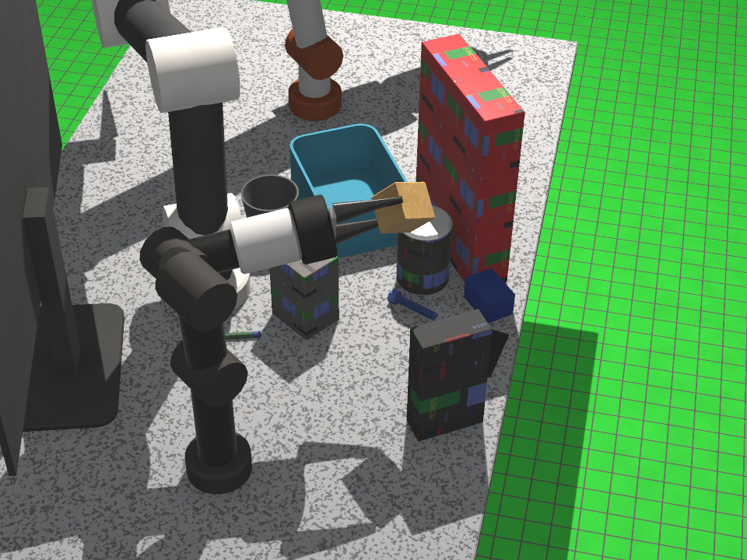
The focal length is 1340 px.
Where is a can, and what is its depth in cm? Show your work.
Position in the image: (426, 256)
Edge pixels: (397, 248), (449, 252)
Size in the image = √((449 - 397)² + (252 - 248)²) = 52 px
True size ≈ 7.2 cm
Depth = focal length × true size / size in the image = 1340 × 7.2 / 52 = 185.5 cm
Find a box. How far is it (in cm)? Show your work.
Position in the image: (447, 374)
Edge pixels: (409, 373), (487, 376)
Size in the image = √((487 - 409)² + (376 - 373)²) = 78 px
True size ≈ 9.8 cm
Depth = focal length × true size / size in the image = 1340 × 9.8 / 78 = 168.4 cm
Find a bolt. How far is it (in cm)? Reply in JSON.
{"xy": [410, 304], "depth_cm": 184.0}
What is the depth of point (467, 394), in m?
1.651
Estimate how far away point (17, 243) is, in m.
1.522
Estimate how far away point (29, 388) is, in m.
1.722
